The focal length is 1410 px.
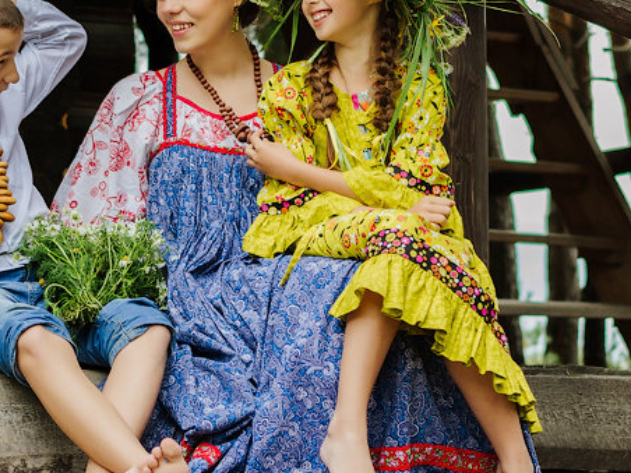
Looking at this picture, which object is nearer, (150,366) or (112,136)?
(150,366)

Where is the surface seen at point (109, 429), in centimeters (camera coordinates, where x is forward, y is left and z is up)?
(278, 40, -38)

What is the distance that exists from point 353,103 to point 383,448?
82 cm

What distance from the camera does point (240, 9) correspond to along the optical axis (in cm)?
365

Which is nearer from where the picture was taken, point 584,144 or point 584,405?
point 584,405

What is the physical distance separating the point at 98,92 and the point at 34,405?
3.08 meters

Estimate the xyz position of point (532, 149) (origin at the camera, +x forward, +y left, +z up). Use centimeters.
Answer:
(689, -106, 42)

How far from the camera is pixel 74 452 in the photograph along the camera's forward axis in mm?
3023

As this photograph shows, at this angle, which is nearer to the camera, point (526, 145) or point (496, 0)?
point (496, 0)

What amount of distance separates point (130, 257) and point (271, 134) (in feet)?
1.47

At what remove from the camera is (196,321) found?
318 cm

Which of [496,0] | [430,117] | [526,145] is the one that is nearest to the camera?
[430,117]

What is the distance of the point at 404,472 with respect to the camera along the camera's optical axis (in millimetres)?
3050

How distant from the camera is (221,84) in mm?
3605

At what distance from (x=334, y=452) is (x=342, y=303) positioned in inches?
11.9

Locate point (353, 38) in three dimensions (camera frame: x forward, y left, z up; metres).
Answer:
(3.39, -0.09, 0.48)

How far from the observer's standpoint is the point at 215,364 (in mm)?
3110

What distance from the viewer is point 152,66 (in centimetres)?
885

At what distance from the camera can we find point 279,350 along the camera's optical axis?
121 inches

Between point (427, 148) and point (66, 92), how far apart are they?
2.61 m

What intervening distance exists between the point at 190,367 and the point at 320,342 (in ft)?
0.97

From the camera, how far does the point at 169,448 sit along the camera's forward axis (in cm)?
259

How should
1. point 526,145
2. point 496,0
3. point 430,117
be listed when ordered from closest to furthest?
point 430,117 < point 496,0 < point 526,145
